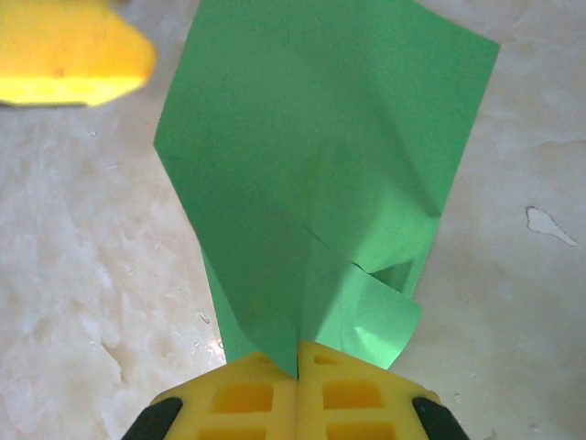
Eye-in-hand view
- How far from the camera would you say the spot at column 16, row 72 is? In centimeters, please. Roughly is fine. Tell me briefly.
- Depth: 13 cm.
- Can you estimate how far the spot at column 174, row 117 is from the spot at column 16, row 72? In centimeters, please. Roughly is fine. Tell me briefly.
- About 7 cm, straight-line.
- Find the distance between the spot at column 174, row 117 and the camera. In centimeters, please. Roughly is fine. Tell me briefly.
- 19 cm, roughly.
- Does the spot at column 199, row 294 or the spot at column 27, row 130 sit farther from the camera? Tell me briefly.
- The spot at column 27, row 130 is farther.
